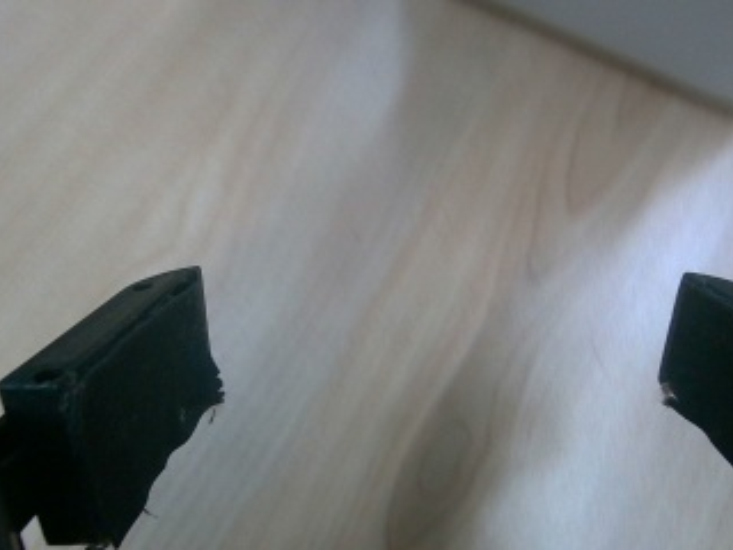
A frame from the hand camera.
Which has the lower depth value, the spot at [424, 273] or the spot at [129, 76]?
That would be the spot at [424, 273].
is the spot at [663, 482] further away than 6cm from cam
yes
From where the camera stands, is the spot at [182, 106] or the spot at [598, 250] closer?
The spot at [598, 250] is closest.
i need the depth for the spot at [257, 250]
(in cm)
Somewhere near 18.2cm.
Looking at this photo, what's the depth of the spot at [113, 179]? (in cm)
Approximately 19.8cm.
